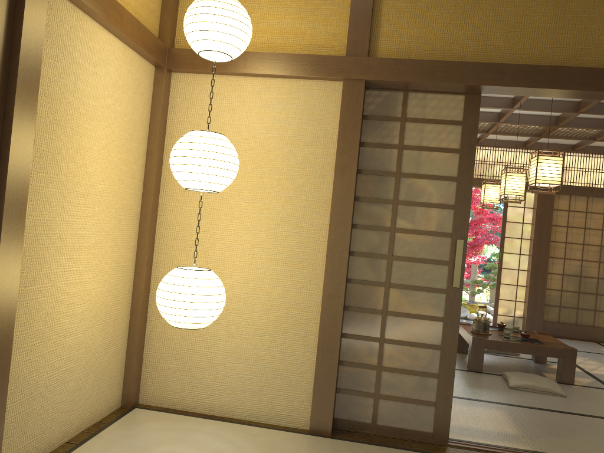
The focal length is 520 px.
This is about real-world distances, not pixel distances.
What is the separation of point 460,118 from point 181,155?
181 cm

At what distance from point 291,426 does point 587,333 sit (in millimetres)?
6473

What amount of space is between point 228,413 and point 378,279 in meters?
1.31

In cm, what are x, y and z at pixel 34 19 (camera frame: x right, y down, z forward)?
(-112, -87, 219)

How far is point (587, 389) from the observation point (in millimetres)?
5032

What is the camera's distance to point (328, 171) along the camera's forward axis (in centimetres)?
334

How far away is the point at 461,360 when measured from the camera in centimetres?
578

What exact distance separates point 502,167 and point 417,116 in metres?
5.49

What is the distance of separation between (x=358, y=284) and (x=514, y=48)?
5.74ft

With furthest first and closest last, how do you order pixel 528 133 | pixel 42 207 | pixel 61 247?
pixel 528 133, pixel 61 247, pixel 42 207

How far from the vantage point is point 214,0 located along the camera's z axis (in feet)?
8.56

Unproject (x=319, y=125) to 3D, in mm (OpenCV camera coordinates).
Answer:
(115, -649, 3358)

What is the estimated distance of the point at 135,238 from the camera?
3391mm

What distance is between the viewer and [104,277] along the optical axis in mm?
3044

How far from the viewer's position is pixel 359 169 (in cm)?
344

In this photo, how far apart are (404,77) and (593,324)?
6.65 metres

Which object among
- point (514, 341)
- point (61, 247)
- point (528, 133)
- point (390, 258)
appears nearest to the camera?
point (61, 247)

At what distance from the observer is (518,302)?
8333 mm

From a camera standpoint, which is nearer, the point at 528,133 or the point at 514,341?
the point at 514,341

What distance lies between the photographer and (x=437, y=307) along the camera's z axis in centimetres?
335

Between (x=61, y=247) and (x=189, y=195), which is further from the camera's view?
(x=189, y=195)

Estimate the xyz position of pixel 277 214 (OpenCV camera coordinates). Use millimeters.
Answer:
(-158, -78, 3384)

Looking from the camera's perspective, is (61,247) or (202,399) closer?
(61,247)
